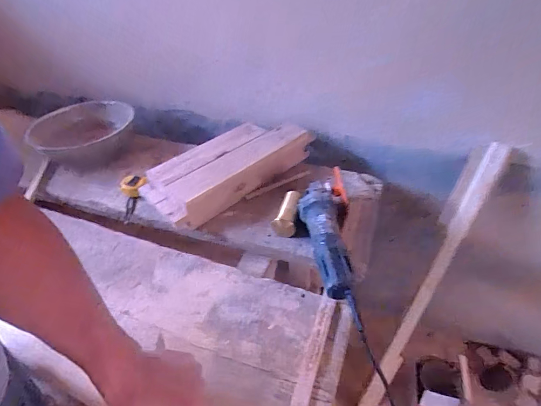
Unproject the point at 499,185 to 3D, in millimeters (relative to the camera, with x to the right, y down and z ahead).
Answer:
(543, -42, 800)

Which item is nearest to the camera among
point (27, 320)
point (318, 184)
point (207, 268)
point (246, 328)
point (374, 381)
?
point (27, 320)

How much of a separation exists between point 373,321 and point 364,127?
0.688 metres

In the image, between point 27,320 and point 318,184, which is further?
point 318,184

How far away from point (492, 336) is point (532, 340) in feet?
0.362

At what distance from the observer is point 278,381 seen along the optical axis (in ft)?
1.578

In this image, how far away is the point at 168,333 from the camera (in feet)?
1.764

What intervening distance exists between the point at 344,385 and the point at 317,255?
2.470 ft

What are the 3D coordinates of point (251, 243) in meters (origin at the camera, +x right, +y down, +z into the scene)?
(-0.039, 0.084, 0.701)

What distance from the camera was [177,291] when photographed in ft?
1.996

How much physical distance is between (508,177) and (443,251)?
0.223m

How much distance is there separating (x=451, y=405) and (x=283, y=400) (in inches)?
29.62

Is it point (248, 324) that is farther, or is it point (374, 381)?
point (374, 381)

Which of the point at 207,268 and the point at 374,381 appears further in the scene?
the point at 374,381

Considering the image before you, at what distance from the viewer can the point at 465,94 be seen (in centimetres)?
76.8

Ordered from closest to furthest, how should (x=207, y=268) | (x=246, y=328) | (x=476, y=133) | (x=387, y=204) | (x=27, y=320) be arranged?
(x=27, y=320), (x=246, y=328), (x=207, y=268), (x=476, y=133), (x=387, y=204)

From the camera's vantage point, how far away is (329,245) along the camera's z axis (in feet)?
1.927

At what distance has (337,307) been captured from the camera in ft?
1.824

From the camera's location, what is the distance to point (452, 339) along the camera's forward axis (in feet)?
4.028

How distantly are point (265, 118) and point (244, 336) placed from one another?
28.06 inches

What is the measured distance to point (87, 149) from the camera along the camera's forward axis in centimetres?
108.3

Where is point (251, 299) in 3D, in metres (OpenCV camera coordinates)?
(-0.033, 0.167, 0.585)

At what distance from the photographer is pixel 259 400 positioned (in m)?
0.465
